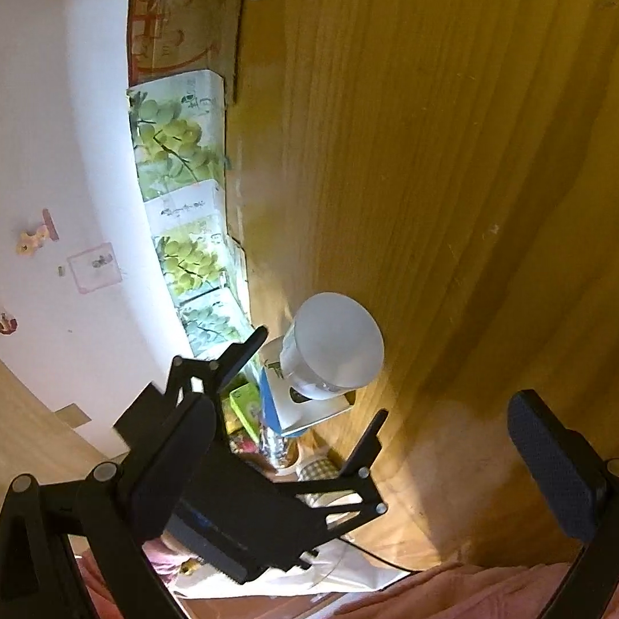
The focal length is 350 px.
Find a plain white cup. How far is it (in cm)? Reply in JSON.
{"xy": [332, 351], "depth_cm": 22.3}
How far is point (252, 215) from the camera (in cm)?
36.0
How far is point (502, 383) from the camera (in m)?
0.165
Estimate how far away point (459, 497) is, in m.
0.234
